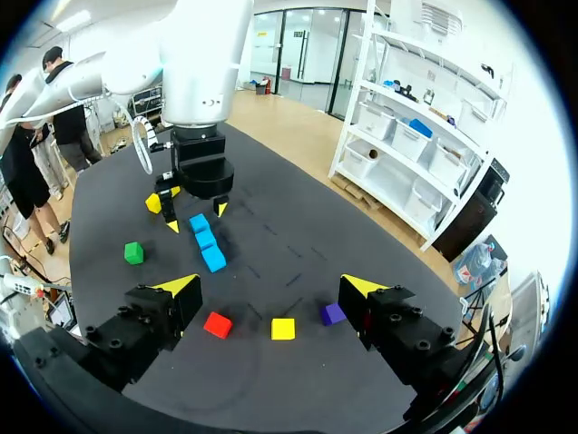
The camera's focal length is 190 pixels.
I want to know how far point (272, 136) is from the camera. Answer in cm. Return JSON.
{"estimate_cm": 216.2}
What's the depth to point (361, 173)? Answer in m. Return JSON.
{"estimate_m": 1.501}
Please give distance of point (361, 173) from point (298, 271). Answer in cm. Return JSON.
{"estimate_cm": 138.4}
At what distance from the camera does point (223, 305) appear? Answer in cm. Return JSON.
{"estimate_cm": 27.0}
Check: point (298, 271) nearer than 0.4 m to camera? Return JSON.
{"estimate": true}
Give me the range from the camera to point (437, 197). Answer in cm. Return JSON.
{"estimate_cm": 122.1}
